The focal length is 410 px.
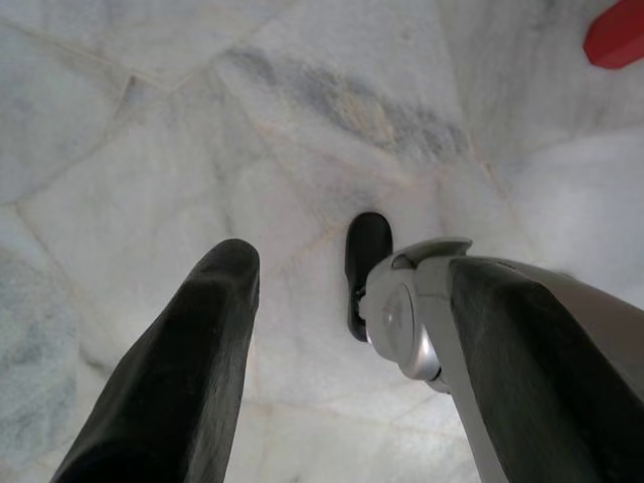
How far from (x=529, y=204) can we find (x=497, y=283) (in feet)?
2.018

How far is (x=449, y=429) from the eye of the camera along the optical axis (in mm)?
655

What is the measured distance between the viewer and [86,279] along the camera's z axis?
2.145 feet

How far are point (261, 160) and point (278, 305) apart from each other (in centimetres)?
22.7

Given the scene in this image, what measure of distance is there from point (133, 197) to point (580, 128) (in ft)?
2.279

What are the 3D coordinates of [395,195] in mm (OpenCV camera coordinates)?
(110, -70, 627)

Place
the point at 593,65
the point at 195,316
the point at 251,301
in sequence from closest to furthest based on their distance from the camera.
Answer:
the point at 195,316, the point at 251,301, the point at 593,65

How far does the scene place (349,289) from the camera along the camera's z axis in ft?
2.053

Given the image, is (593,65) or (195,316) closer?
(195,316)

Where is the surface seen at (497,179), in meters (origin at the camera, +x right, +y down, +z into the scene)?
(0.264, -0.094, 0.621)

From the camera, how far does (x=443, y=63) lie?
60.9 cm

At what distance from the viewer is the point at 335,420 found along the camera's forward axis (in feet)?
2.159

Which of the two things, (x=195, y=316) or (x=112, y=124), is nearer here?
(x=195, y=316)

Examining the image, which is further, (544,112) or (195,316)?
(544,112)

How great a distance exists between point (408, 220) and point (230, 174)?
0.925 ft

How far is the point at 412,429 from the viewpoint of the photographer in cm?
65.6

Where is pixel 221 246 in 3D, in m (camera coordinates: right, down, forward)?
(-0.024, 0.001, 0.097)

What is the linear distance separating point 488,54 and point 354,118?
0.722 feet

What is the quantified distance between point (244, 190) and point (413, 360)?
1.420 ft

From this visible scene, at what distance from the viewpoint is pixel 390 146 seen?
24.44 inches

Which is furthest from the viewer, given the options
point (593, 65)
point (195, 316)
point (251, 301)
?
point (593, 65)

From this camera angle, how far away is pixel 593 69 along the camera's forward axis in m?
0.606

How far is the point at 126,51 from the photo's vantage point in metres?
0.622
